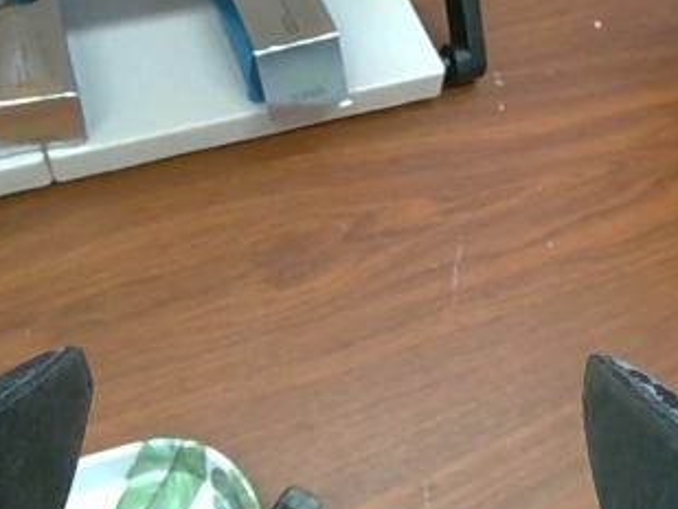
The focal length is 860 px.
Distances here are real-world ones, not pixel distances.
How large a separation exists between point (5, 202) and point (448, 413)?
25.7 centimetres

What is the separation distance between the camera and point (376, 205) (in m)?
0.484

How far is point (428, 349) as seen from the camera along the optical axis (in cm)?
44.7

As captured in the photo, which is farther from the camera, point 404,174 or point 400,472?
point 404,174

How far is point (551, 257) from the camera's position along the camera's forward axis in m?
0.481

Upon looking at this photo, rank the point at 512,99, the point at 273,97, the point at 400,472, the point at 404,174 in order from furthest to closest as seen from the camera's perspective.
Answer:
the point at 512,99, the point at 404,174, the point at 273,97, the point at 400,472

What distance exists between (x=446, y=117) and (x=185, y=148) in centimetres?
15.8

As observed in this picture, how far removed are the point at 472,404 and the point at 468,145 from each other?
6.33 inches

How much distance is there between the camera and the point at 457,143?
1.675 feet

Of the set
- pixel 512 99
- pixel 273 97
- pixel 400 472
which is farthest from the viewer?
pixel 512 99

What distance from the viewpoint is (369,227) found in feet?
1.566

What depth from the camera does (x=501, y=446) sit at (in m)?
0.427

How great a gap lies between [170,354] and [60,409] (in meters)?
0.298

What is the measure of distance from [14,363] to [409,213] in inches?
8.65

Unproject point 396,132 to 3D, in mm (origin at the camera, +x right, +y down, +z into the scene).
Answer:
(34, -73, 509)

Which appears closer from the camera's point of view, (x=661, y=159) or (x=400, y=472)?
(x=400, y=472)

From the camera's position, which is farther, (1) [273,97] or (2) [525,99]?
(2) [525,99]

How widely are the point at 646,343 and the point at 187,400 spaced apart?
246 mm

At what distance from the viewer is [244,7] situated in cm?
45.5

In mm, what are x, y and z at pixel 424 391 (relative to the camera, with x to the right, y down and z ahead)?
(44, 69, 436)

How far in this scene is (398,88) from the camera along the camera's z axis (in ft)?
1.627

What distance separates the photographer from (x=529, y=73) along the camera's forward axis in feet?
1.781

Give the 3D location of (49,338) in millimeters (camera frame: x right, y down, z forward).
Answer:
(-142, 41, 429)
